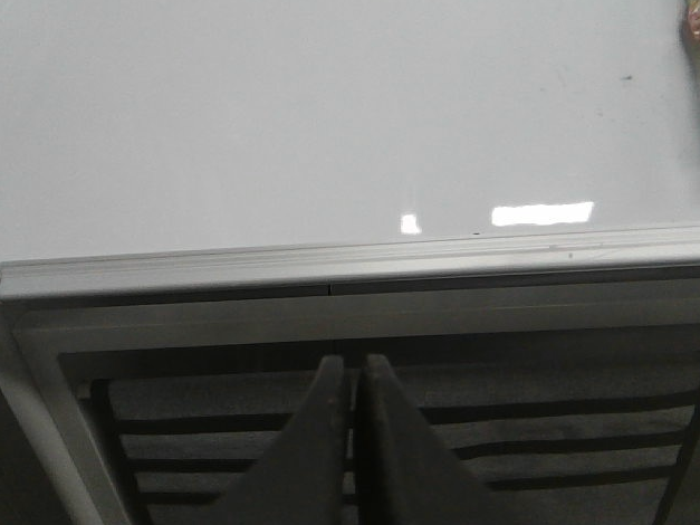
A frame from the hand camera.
Prompt: which of the point at x=9, y=320 and the point at x=642, y=388 does the camera see from farther away
Options: the point at x=9, y=320 | the point at x=642, y=388
Response: the point at x=642, y=388

Prompt: How far does the point at x=601, y=311 lie from the point of view of this shot?
Options: 22.2 inches | 40.3 inches | 12.2 inches | 73.4 inches
Response: 12.2 inches

Prompt: Work out how far the point at x=497, y=335 is from the camera's viewpoint.
Options: 50.2 inches | 13.5 inches | 26.0 inches
Response: 13.5 inches

Prompt: Who's farther from the camera here, the point at x=657, y=507 or the point at x=687, y=283?
Options: the point at x=687, y=283 | the point at x=657, y=507
Response: the point at x=657, y=507

Prompt: What distance is the point at x=75, y=376 from the camera at?
Options: 30.2 inches | 64.9 inches | 14.1 inches
Response: 14.1 inches

Prompt: Give the 3D distance separating the point at x=9, y=320 and the point at x=657, y=507.
Options: 18.5 inches | 12.9 inches
Response: 18.5 inches

